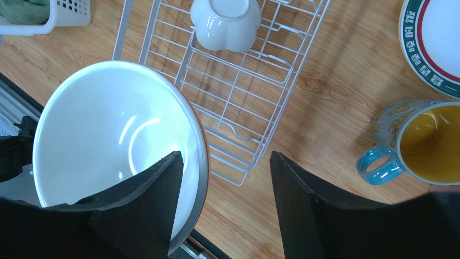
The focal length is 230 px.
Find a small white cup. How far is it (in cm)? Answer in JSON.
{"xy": [225, 19], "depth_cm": 28.0}
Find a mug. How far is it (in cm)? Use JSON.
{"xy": [424, 152], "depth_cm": 31.8}
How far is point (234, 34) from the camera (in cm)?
29.2
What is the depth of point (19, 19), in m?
0.452
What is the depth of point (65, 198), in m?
0.156
